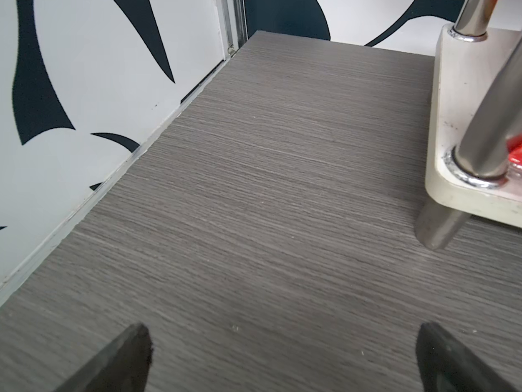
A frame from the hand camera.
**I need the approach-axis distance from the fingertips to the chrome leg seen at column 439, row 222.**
Estimated 79 millimetres.

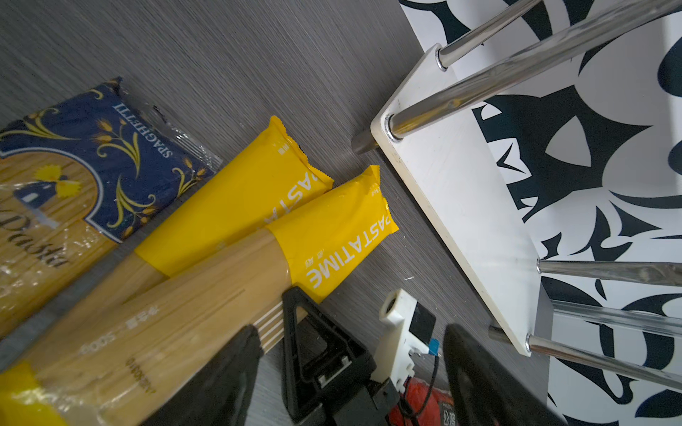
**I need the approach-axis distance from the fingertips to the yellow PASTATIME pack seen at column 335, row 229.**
Estimated 135 millimetres.

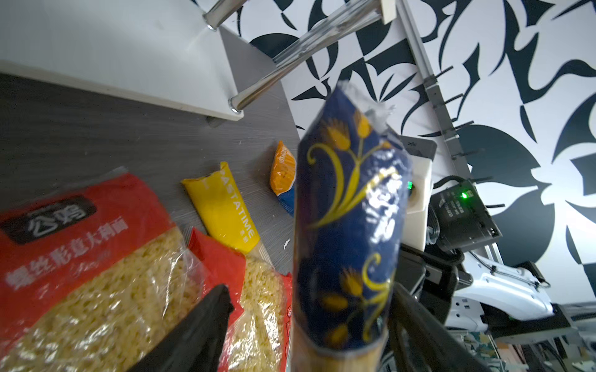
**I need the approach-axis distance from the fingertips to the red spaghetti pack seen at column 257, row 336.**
Estimated 110 millimetres.

